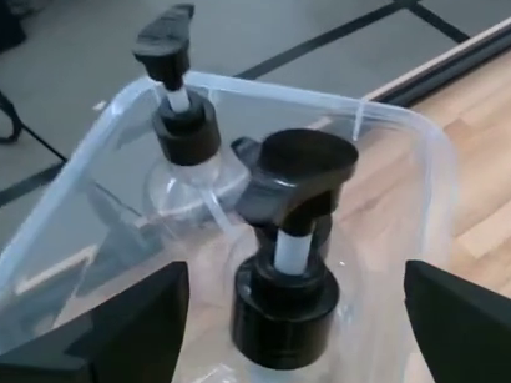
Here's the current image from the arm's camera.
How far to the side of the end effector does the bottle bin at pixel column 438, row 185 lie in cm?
7.2cm right, more or less.
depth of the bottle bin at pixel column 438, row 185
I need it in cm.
The bottle bin at pixel column 438, row 185 sits about 18.9cm away.
